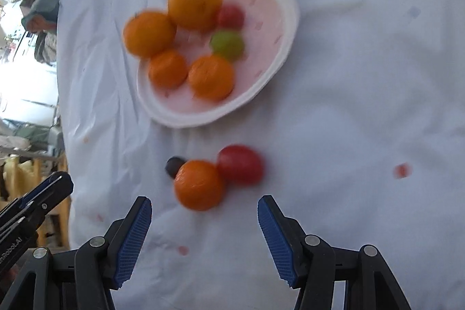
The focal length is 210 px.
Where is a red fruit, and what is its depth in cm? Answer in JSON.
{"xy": [240, 164], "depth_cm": 15.2}
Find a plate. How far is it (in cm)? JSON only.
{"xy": [284, 31], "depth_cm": 14.6}
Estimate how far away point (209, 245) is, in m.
0.172
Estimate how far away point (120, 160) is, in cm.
24.3
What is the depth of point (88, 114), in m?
0.303
